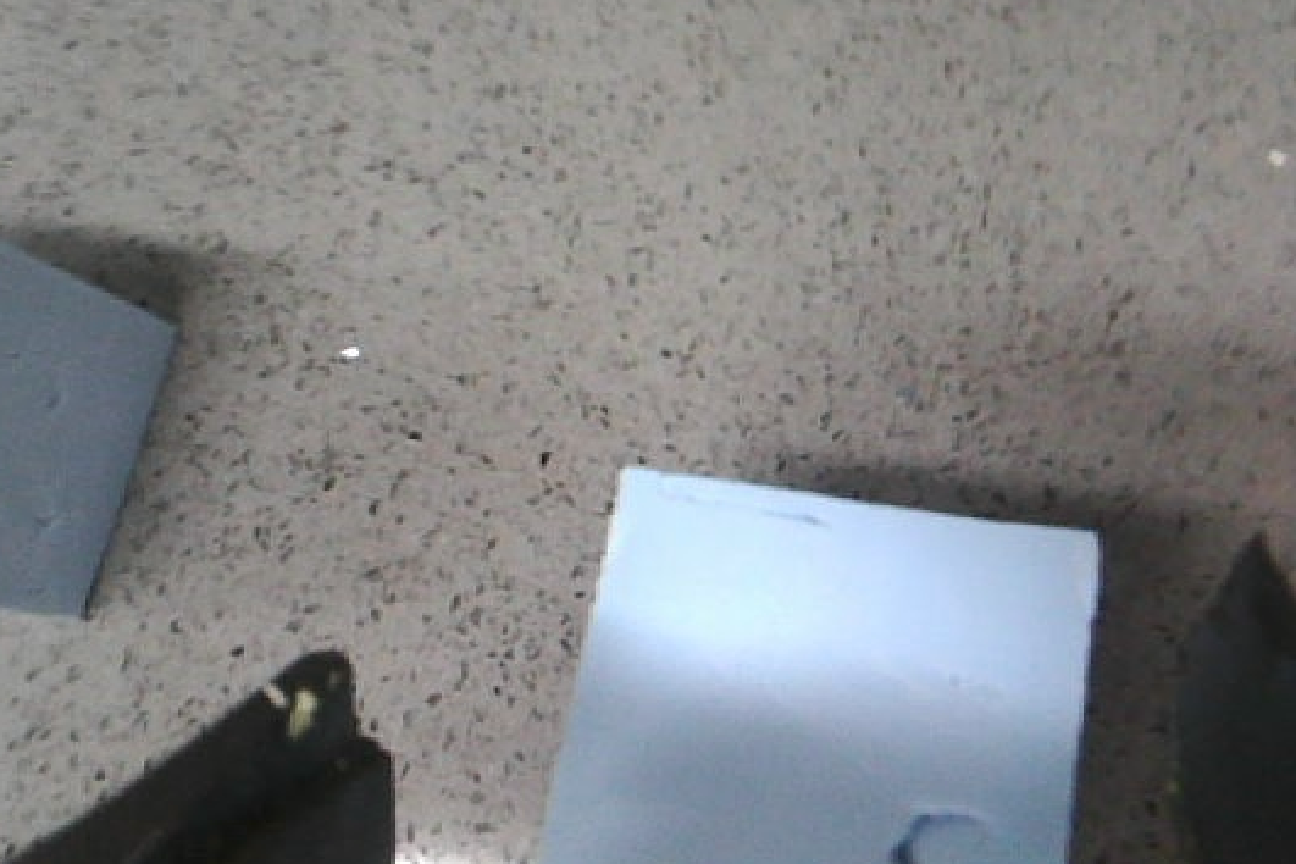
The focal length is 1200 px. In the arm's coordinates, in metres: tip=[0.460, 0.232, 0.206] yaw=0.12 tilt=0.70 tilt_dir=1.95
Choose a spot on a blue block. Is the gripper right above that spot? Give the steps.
Blue block: at (811, 801)
Going straight down, the gripper lands at: (825, 740)
Gap right in the image ≈ -0.002 m
Gap up in the image ≈ -0.007 m
Image right, in the arm's axes = (cos(yaw), sin(yaw)) = (cos(0.12), sin(0.12)) = (0.993, 0.120)
Image up, in the arm's axes = (-sin(yaw), cos(yaw)) = (-0.120, 0.993)
Move = gap right · image right + gap up · image up = -0.002 · (0.993, 0.120) + (-0.007) · (-0.120, 0.993) = (-0.001, -0.007) m
New position = tip + move = (0.460, 0.232) + (-0.001, -0.007) = (0.459, 0.225) m
Length of the move = √((-0.001)² + (-0.007)²) = 0.007 m
Lined up (within 0.02 m)? 0.007 < 0.02, so yes
